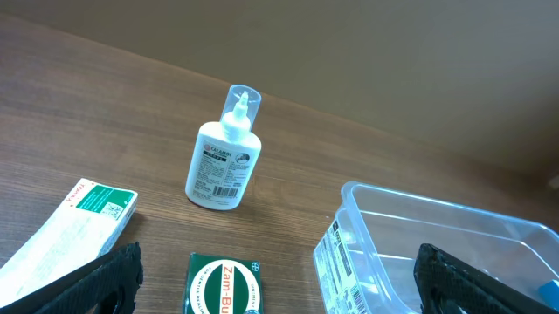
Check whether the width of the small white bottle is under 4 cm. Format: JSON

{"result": false}

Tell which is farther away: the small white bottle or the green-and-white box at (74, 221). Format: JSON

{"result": "small white bottle"}

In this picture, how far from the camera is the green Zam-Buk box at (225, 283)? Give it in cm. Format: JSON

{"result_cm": 22.5}

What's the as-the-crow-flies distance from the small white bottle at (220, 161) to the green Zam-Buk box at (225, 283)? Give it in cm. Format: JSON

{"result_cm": 10.9}

